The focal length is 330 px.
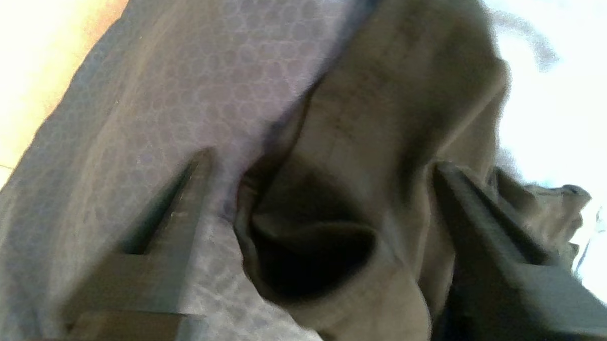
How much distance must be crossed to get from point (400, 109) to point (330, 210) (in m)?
0.044

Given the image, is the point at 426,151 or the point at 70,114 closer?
the point at 426,151

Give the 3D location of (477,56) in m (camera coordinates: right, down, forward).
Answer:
(0.059, -0.039, 0.113)

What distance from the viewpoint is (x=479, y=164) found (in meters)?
0.137

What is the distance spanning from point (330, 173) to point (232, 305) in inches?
2.40

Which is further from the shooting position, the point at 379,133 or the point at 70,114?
the point at 70,114

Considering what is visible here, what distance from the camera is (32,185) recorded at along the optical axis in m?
0.201

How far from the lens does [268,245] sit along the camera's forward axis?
0.373 ft

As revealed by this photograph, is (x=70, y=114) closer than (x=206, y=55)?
No

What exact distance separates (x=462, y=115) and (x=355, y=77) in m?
0.039

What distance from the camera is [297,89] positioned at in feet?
0.382

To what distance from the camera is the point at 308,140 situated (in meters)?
0.111

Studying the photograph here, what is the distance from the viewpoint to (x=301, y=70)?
0.383 ft

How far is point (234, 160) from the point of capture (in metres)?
0.120

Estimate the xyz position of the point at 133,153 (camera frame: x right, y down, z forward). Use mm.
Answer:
(-71, -7, 135)

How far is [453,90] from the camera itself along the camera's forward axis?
0.377 feet

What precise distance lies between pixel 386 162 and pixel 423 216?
0.026 m

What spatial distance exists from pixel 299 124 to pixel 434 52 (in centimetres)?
5.3

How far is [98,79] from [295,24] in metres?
0.177

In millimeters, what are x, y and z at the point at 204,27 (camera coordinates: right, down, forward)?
(-40, -57, 131)

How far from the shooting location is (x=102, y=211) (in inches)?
5.37
